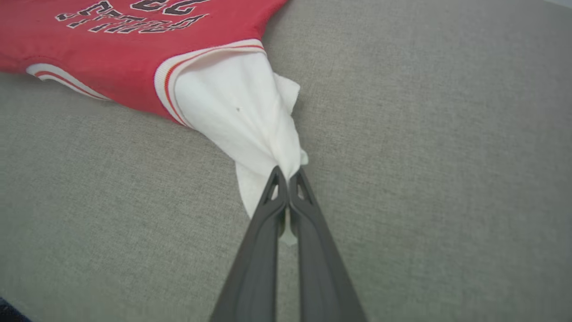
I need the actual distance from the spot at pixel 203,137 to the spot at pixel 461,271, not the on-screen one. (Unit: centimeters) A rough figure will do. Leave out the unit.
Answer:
19
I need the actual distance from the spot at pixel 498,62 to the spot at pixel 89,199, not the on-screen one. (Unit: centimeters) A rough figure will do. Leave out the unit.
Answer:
37
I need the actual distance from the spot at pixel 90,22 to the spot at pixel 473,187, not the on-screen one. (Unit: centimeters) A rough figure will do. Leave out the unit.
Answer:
37
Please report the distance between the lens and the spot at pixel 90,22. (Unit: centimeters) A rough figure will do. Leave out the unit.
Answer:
21
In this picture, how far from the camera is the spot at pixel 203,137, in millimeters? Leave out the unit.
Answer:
172
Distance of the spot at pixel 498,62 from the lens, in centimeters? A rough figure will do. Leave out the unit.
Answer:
19
